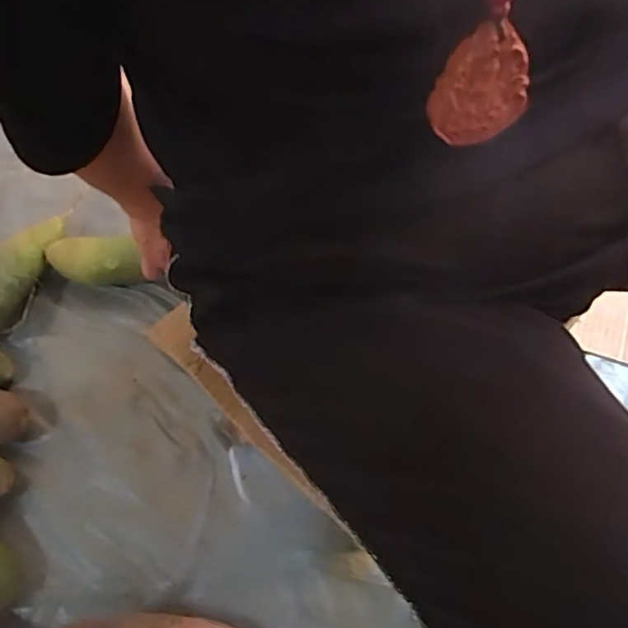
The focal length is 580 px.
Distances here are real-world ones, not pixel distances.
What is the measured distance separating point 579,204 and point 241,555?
440 millimetres

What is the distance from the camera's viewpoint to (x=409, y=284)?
0.916 ft

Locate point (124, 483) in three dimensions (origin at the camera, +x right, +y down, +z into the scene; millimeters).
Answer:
(-201, 179, 591)

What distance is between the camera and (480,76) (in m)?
0.210

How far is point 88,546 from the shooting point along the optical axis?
55.7 cm

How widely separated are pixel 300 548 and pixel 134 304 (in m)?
0.348

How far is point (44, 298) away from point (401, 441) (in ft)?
1.876

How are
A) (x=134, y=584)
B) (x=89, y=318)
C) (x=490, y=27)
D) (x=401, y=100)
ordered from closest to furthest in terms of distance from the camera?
(x=490, y=27), (x=401, y=100), (x=134, y=584), (x=89, y=318)

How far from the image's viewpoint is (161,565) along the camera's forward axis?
54.4 cm

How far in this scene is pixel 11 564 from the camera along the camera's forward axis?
541mm

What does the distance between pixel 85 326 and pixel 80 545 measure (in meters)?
0.257

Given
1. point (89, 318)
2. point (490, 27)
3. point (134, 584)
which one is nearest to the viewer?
point (490, 27)

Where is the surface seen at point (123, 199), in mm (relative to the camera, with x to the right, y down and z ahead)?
(-173, -101, 519)

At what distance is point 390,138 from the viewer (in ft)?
0.793

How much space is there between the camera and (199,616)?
0.518 m

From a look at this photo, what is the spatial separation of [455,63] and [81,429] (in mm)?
552

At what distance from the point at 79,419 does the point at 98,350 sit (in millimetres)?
87

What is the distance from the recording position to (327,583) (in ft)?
1.760

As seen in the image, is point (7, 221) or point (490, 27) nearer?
point (490, 27)

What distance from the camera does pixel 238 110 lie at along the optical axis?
25.6 centimetres

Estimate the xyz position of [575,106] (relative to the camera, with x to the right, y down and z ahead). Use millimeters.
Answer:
(101, -80, 241)

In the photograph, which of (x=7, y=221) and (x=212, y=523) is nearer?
(x=212, y=523)

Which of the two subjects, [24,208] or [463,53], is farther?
[24,208]
